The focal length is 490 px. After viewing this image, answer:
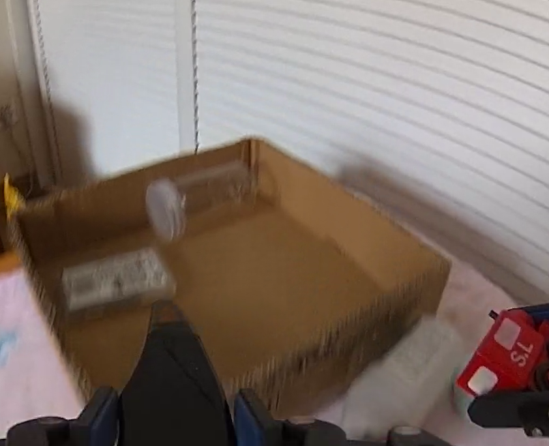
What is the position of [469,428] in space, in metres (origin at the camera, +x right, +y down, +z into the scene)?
(0.143, 0.136, 0.300)

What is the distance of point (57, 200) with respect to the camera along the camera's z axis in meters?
0.376

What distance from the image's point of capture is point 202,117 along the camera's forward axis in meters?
0.867

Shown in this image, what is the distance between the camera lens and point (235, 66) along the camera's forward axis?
2.488ft

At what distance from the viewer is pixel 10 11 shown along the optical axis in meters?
1.215

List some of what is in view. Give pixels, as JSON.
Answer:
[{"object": "open cardboard box", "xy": [379, 295]}]

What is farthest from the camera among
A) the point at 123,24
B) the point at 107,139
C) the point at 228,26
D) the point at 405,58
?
the point at 107,139

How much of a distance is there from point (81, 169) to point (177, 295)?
3.813ft

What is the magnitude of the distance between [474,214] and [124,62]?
0.804 m

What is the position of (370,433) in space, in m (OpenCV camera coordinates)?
(0.061, 0.122, 0.267)

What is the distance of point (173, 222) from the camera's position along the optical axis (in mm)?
407

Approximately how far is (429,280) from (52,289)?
284 mm

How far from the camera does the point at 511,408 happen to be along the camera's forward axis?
0.186 metres

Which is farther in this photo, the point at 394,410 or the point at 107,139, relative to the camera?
the point at 107,139

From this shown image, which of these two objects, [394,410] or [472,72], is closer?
[394,410]

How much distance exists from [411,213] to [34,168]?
1.333 m

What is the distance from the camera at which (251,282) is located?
385mm

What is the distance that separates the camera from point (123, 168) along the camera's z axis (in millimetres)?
1205
